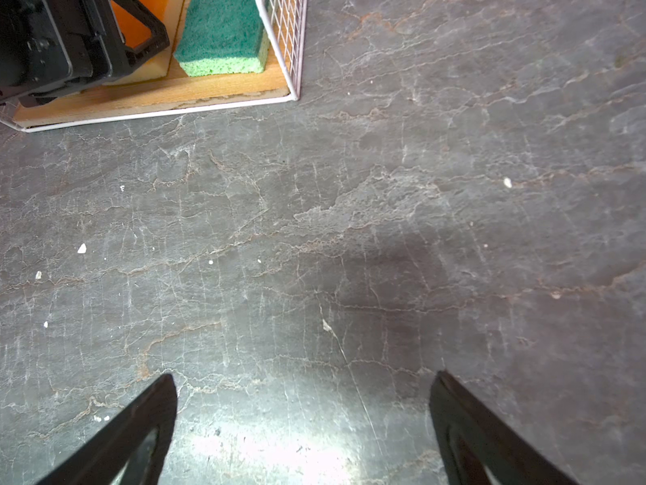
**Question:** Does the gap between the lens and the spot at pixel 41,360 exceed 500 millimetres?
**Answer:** no

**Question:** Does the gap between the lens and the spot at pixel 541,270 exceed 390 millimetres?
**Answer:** no

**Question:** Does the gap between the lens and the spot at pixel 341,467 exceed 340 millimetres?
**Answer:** no

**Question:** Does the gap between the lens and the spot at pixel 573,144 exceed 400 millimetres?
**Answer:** no

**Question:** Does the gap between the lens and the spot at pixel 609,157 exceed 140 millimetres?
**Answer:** yes

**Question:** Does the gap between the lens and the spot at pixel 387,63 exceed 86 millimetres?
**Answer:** yes

